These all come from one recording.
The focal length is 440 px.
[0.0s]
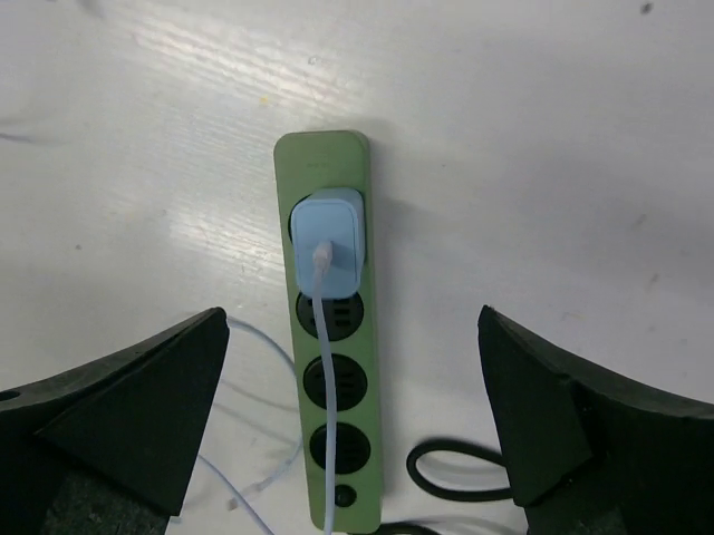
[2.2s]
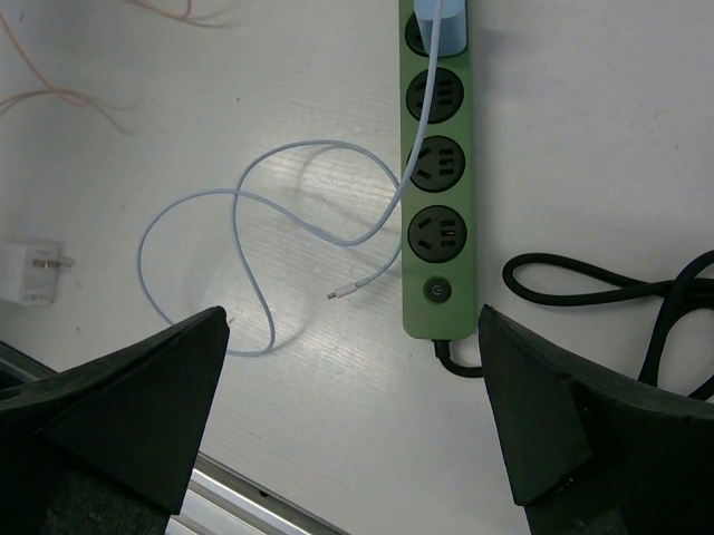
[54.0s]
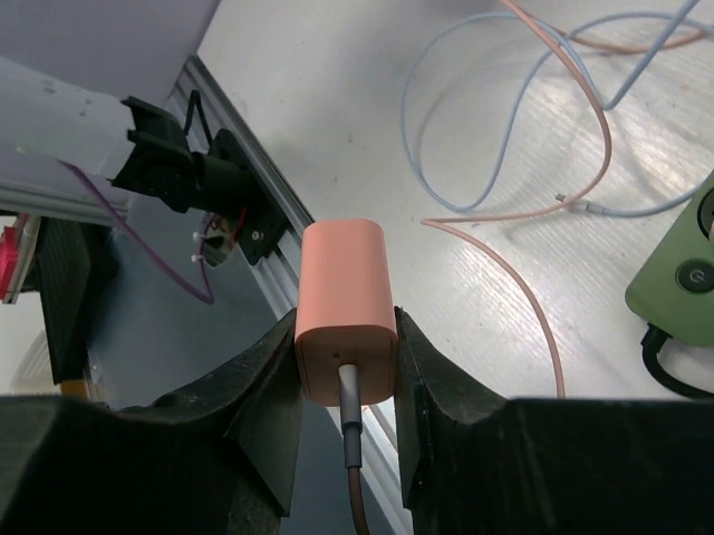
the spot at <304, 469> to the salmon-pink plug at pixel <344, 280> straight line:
6.5 centimeters.
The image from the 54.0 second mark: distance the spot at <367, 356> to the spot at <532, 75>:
28.7 centimeters.
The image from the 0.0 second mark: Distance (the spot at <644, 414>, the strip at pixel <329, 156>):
17.3 centimeters.
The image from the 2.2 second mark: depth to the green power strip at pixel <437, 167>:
27.6 centimeters.
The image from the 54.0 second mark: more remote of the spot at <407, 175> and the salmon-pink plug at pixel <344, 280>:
The spot at <407, 175>.
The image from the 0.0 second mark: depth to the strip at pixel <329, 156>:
20.8 centimeters.
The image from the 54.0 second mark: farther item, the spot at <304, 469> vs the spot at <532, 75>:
The spot at <532, 75>.
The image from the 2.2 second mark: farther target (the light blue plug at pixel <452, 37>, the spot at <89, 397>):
The light blue plug at pixel <452, 37>.
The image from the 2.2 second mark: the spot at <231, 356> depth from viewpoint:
34.7 centimeters.
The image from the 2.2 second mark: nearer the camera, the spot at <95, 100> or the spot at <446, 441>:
The spot at <446, 441>.
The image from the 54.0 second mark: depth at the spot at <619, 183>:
26.5 centimeters.
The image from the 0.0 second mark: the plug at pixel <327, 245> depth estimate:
17.2 centimeters.
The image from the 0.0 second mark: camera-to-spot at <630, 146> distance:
22.1 centimeters.
